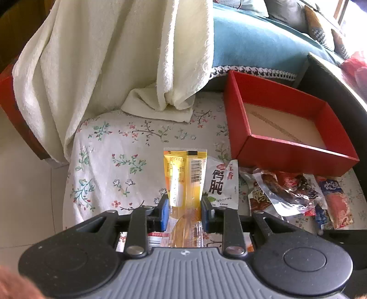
Say whether the blue cushion @ (259, 46) sits closer to the lens than the yellow snack packet @ (184, 177) does. (yes/no)
No.

What's the camera's distance to the floral cloth @ (110, 156) (centimeters)?
Looking through the camera, the floral cloth @ (110, 156) is about 23.2 cm away.

Depth ordering question: the empty red box @ (285, 124) in front of the cream towel @ (114, 58) relative to the camera? (yes/no)
No.

i need the depth for the spot at (116, 219)
I need it in centimeters.
From the lens, the spot at (116, 219) is about 8.4 cm away.

